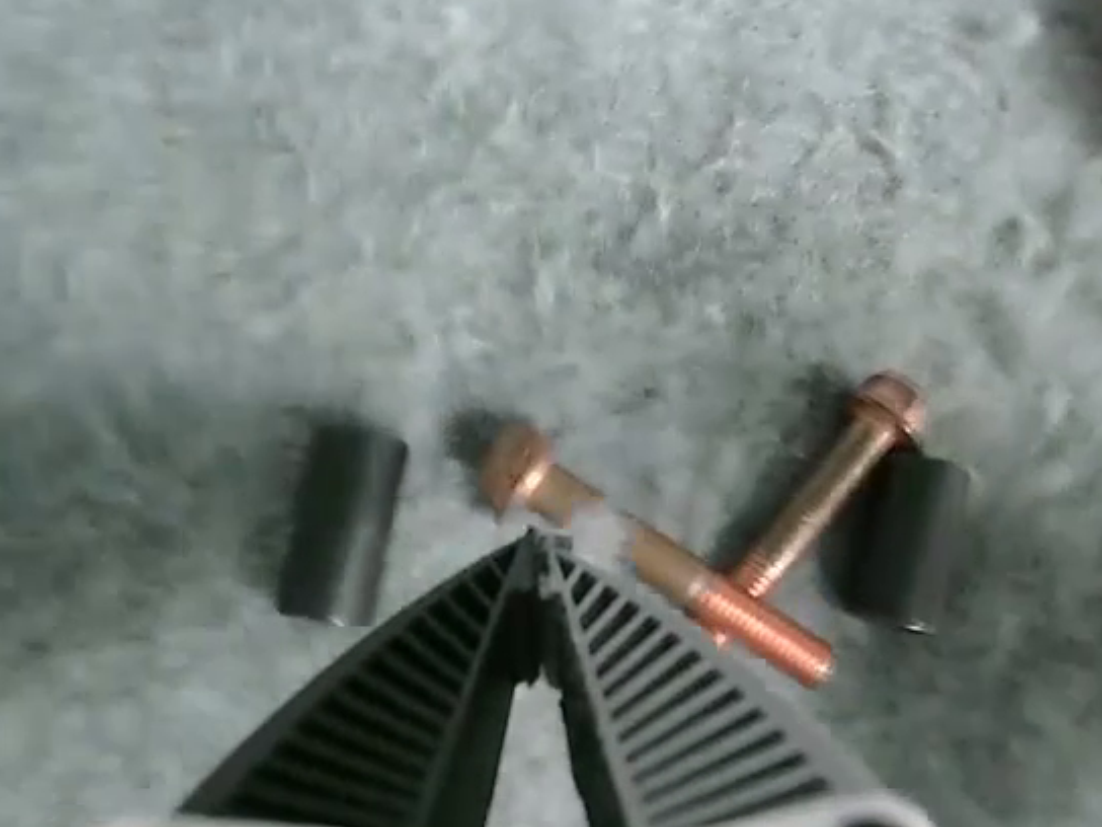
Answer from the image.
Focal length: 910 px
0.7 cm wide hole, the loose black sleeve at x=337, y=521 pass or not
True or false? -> false
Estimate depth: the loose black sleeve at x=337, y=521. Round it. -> 16 cm
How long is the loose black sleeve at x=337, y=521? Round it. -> 3 cm
